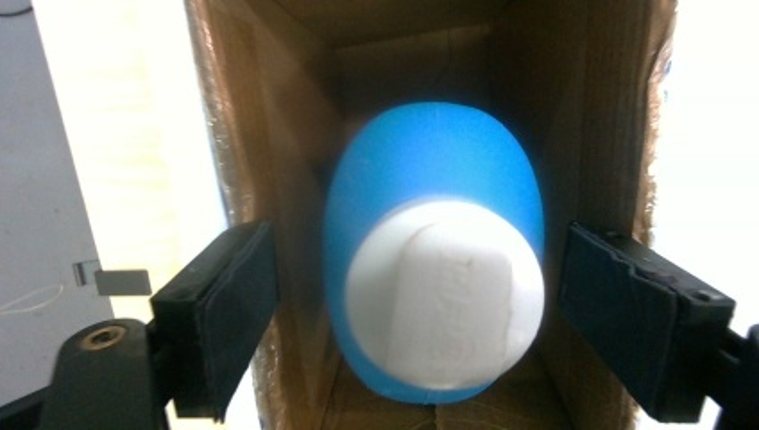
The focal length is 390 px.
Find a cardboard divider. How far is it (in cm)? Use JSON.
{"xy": [308, 65], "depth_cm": 16.5}
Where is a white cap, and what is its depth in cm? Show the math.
Position in the image: (444, 287)
Endpoints: (346, 295), (543, 295)
Span in pixels = 543 - 346 = 197 px
Actual span ≈ 3.1 cm
Depth = focal length × actual span / span in pixels = 390 × 3.1 / 197 = 6.1 cm
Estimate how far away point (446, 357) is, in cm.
6.1
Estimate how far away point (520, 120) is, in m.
0.168
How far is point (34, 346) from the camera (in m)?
1.111
